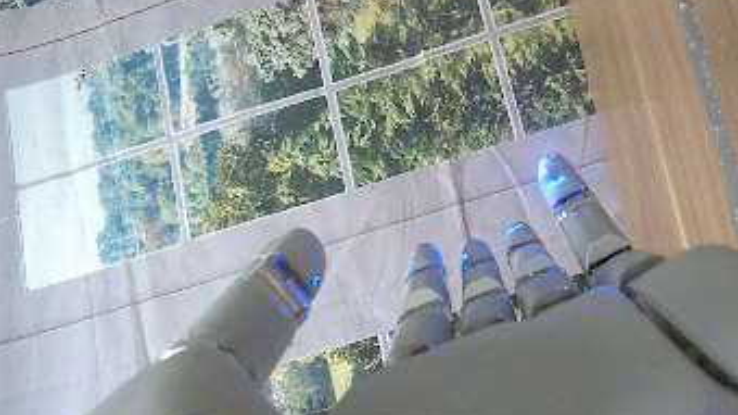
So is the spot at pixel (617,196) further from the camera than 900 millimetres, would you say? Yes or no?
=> No
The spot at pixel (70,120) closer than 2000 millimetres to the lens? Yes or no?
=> Yes
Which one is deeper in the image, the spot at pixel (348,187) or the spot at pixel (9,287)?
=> spot at pixel (9,287)
